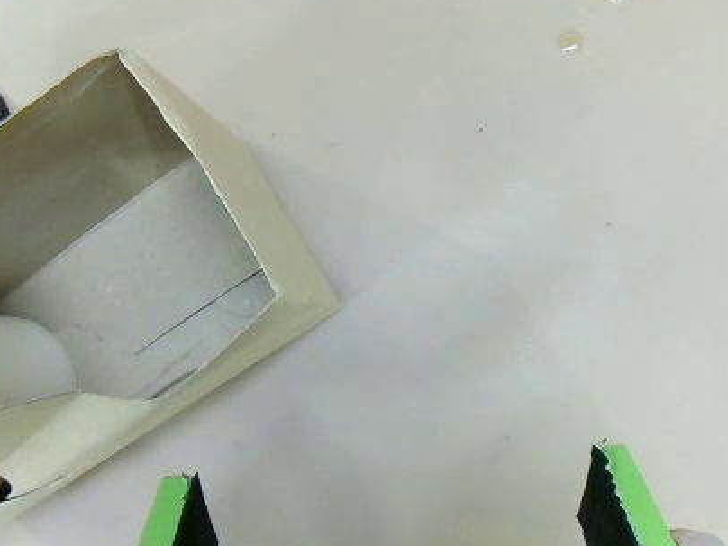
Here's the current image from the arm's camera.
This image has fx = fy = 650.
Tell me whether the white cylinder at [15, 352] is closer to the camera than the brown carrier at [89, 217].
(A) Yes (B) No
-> A
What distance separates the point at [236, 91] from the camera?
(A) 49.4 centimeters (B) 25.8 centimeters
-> B
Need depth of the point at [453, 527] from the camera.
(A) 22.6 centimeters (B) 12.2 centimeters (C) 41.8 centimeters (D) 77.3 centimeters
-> A
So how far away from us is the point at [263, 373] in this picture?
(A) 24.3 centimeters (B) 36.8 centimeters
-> A
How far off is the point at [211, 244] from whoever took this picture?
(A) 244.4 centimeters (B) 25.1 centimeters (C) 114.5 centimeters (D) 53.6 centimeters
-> B
